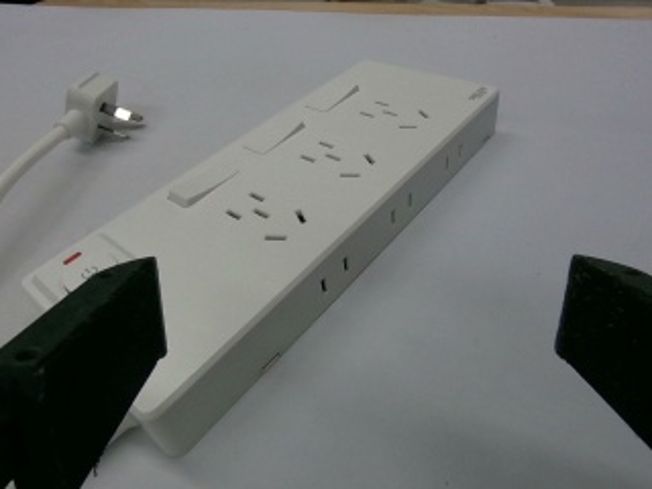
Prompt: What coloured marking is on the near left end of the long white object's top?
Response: A small red bar

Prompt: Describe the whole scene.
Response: A white power strip lies diagonally on a pale surface, with rows of sockets on its top and slots along its side. A white plug on a cord rests to its left. Two dark gripper fingers reach in from the lower left and right edges of the photo.

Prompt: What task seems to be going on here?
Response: Possibly handling a power strip or its plug

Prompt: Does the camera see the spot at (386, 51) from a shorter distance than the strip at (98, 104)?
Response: no

